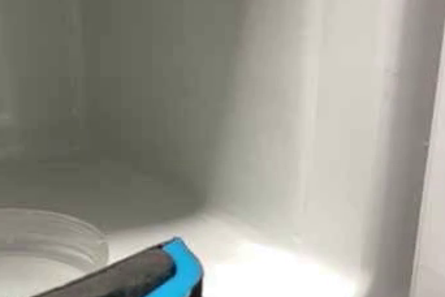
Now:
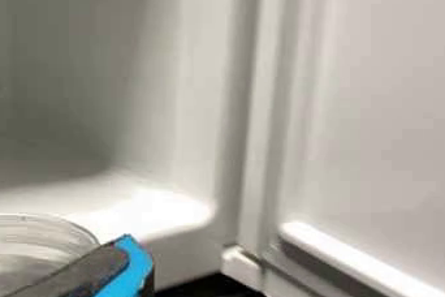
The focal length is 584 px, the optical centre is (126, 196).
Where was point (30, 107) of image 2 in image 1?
[107, 127]
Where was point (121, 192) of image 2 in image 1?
[218, 248]
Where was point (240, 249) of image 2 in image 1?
out of view
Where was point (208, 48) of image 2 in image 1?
[357, 31]
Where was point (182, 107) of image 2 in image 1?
[311, 125]
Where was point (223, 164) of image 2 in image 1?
[381, 215]
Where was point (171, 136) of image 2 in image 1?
[292, 168]
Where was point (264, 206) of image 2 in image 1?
out of view
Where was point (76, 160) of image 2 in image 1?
[158, 198]
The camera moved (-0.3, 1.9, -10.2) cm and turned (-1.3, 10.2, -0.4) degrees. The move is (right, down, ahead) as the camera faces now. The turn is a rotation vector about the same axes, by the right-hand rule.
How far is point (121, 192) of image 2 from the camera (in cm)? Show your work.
Match in image 1: (218, 248)
Lens distortion: small
Without the rotation = (218, 248) rotated by (1.3, -10.2, 0.4) degrees = (113, 234)
Shift in y = 234 - 192 = 42 px
Pixels from centre = 234 - 196 = 38 px
Depth = (focal length * move down - pixels from centre * move ahead) / shift = (584 * 1.9 - 38 * (-10.2)) / 42 = (1109.6 - (-387.6)) / 42 = 1497.2 / 42 = 35.6 cm
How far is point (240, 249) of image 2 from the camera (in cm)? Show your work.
Match in image 1: out of view, so can't triangulate
Depth by eye ≈ 32.5 cm
